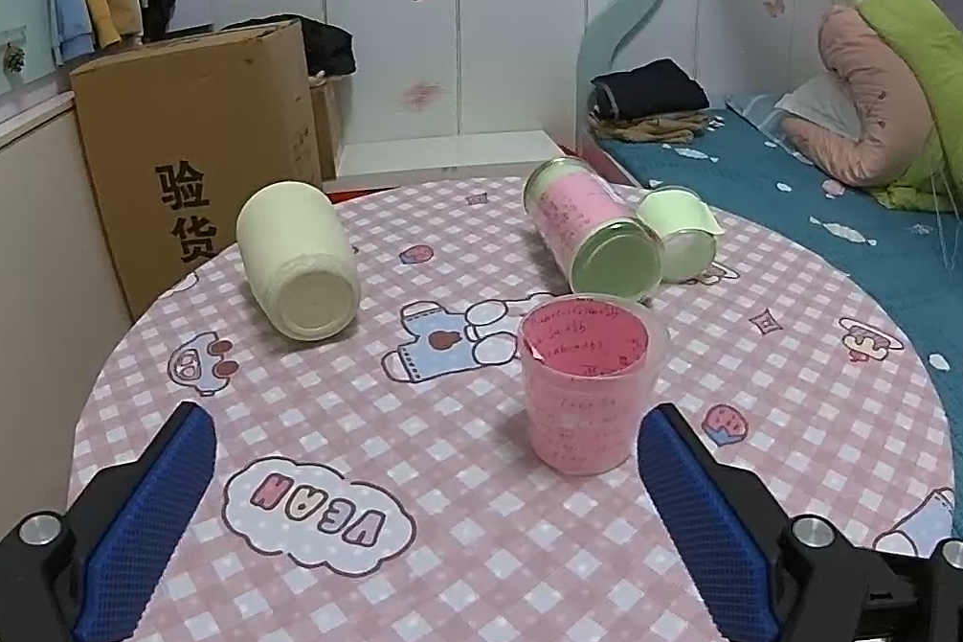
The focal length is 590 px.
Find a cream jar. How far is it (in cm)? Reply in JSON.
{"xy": [300, 273], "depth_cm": 34.5}
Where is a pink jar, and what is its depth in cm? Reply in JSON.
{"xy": [593, 227], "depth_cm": 36.1}
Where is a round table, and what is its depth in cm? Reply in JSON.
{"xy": [426, 639], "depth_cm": 19.2}
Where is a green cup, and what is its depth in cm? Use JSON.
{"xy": [680, 233], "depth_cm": 38.7}
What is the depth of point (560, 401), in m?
0.242
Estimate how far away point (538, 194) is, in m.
0.445
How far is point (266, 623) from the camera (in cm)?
19.9
